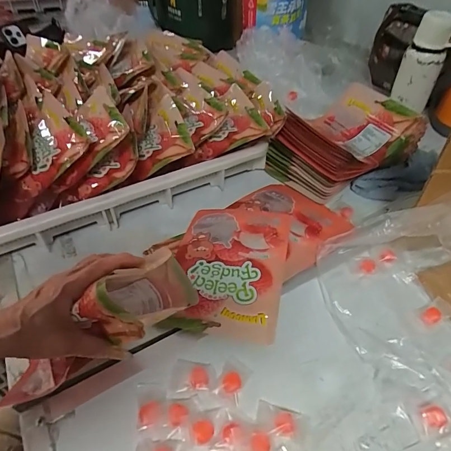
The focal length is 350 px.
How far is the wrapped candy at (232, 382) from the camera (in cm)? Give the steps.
Edges: (240, 361), (223, 402)
True size ≈ 4.8 cm
Size in the image = √((240 - 223)² + (402 - 361)²) = 44 px
Depth = focal length × true size / size in the image = 350 × 4.8 / 44 = 38.2 cm
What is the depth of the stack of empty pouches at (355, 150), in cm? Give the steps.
Edges: (269, 174), (401, 103)
True size ≈ 26.8 cm
Size in the image = √((401 - 269)² + (174 - 103)²) = 150 px
Depth = focal length × true size / size in the image = 350 × 26.8 / 150 = 62.5 cm
